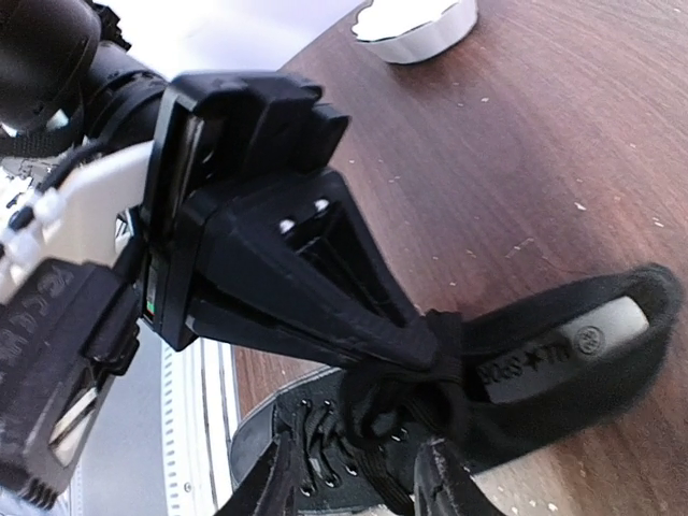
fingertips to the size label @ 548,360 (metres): 0.10
